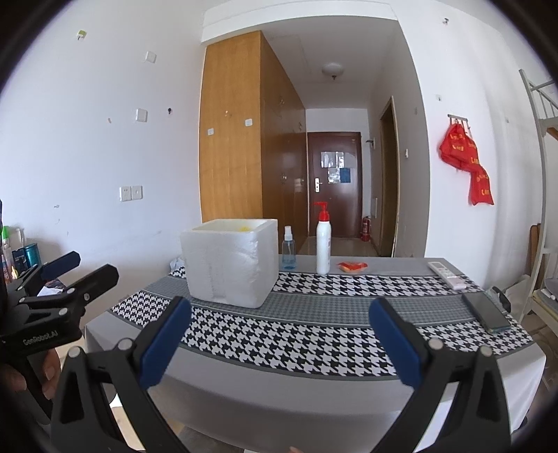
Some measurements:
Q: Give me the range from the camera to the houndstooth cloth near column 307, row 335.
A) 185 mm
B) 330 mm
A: B)
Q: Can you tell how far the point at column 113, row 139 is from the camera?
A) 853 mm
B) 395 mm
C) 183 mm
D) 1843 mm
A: A)
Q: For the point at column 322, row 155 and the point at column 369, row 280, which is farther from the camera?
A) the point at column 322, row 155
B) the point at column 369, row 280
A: A)
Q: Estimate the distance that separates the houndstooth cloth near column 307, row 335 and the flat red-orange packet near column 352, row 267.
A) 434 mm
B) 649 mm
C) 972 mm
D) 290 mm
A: D)
